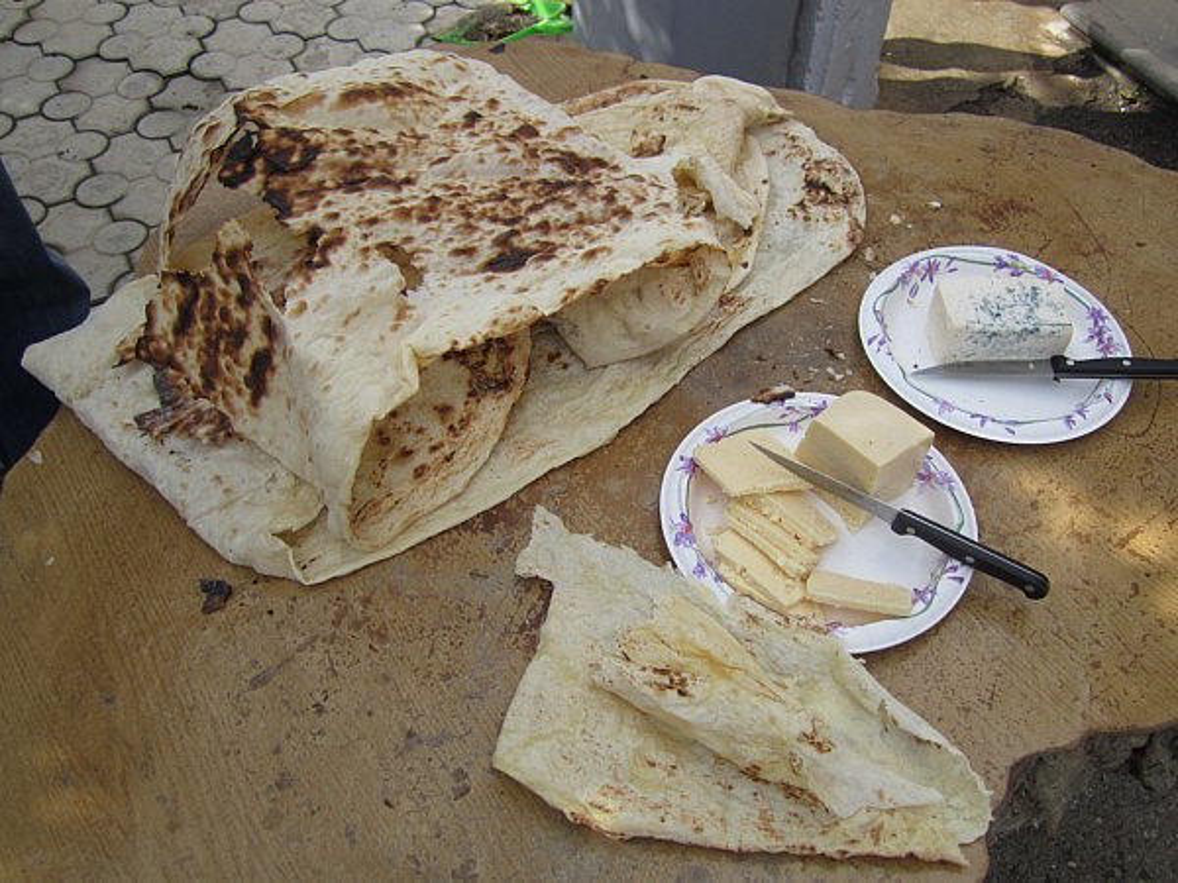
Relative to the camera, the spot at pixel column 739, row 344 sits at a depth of 104.4 cm.
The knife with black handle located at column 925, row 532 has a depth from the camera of 90.4 cm.
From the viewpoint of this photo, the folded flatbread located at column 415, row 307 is 94.8 cm away.
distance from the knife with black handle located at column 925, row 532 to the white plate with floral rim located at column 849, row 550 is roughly 4.9 cm
